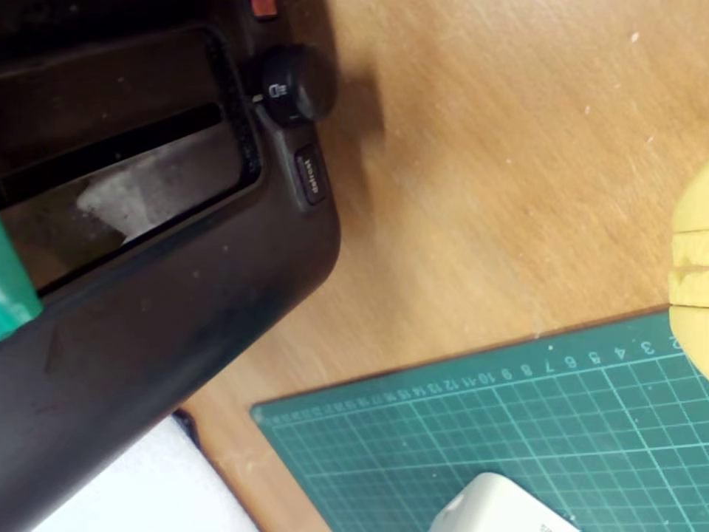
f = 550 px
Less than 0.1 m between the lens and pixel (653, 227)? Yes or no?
no
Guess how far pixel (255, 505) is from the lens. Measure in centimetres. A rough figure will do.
59 cm
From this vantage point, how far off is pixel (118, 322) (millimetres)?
196 mm
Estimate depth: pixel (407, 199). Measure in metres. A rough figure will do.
0.31 m
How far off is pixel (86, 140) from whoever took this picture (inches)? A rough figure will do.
7 in
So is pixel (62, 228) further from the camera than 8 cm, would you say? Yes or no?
yes
